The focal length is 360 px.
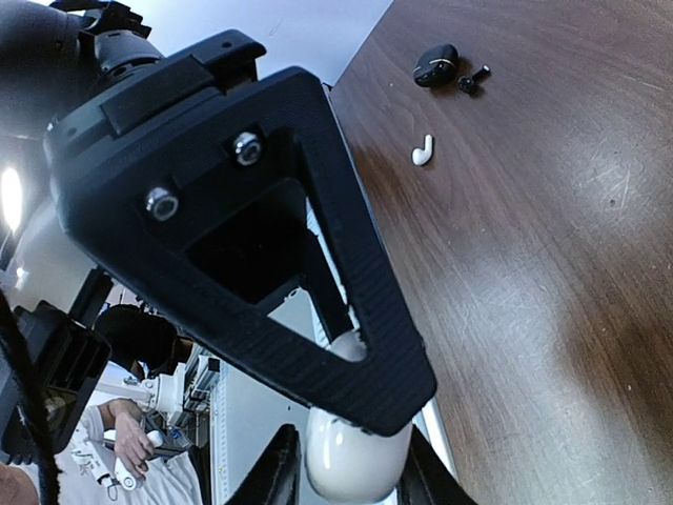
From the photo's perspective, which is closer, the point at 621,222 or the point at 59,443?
the point at 59,443

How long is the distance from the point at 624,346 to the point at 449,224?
0.159 meters

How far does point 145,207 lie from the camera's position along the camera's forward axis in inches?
2.41

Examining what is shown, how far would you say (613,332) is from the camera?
139mm

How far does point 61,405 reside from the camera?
0.279ft

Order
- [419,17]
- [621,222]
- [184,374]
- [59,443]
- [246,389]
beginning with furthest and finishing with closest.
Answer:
[184,374] > [246,389] > [419,17] > [621,222] > [59,443]

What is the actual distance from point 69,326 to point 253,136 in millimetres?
85

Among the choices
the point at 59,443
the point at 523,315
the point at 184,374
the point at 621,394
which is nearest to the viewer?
the point at 59,443

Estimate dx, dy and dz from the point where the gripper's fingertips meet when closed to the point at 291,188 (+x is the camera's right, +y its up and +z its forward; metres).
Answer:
(-0.019, 0.075, 0.027)

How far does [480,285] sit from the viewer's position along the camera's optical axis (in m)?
0.224

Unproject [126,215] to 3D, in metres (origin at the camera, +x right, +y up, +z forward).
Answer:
(-0.040, 0.007, 0.058)

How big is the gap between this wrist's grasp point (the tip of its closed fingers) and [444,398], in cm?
15.1

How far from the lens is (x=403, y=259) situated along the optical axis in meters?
0.303

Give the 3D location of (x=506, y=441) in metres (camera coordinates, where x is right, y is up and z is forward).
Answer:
(0.094, -0.109, 0.170)

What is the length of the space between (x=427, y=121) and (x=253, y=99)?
292 millimetres

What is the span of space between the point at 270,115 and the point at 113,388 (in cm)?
98.4

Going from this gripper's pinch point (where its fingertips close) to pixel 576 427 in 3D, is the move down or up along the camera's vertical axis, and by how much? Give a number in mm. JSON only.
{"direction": "down", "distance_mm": 35}

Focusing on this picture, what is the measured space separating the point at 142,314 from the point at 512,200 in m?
2.816

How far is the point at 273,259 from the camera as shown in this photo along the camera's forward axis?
0.445ft

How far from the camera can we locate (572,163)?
184 mm

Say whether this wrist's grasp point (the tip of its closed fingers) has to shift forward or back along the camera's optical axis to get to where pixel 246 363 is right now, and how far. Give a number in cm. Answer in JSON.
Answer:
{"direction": "back", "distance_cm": 3.4}

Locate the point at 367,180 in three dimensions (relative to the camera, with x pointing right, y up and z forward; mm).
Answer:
(29, 78, 394)

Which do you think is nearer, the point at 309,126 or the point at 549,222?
the point at 309,126

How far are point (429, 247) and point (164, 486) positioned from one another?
33.83 inches

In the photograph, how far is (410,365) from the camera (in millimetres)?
64

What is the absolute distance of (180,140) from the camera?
2.48 inches

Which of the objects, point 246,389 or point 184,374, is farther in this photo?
point 184,374
